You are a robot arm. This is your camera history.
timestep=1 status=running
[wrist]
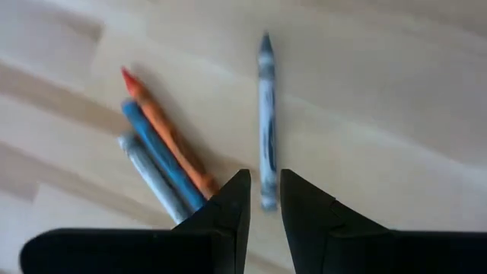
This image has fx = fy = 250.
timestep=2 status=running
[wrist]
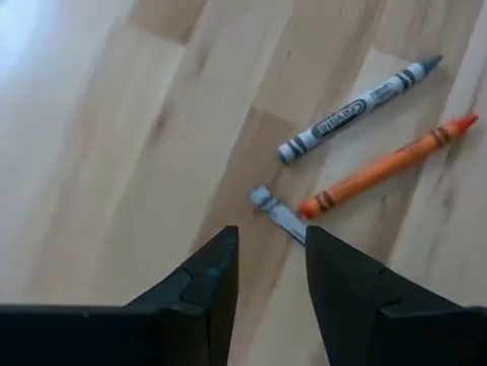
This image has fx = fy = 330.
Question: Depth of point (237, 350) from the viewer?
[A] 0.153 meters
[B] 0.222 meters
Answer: [A] 0.153 meters

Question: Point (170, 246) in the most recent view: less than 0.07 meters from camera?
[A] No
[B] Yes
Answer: [A] No

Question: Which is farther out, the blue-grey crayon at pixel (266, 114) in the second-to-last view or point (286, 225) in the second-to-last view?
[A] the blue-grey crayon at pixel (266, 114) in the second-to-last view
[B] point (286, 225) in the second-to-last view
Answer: [A] the blue-grey crayon at pixel (266, 114) in the second-to-last view

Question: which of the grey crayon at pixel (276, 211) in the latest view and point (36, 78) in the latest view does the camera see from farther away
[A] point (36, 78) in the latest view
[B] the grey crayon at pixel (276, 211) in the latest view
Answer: [A] point (36, 78) in the latest view

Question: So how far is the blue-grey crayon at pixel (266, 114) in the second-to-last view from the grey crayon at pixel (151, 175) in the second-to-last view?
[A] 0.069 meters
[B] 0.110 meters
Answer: [A] 0.069 meters

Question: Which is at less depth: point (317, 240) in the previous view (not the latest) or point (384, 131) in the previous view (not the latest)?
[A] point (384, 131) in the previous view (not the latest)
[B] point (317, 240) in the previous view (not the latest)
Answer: [B] point (317, 240) in the previous view (not the latest)

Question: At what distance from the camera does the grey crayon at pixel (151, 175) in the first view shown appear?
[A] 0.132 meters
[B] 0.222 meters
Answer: [A] 0.132 meters

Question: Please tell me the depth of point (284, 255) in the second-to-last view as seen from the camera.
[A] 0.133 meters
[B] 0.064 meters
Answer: [A] 0.133 meters

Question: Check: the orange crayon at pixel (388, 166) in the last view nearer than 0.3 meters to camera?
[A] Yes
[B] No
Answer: [A] Yes

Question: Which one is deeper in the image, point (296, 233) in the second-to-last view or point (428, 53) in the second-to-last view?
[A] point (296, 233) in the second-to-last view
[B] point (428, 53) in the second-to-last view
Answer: [B] point (428, 53) in the second-to-last view

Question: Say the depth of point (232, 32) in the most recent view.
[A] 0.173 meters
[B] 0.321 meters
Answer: [A] 0.173 meters

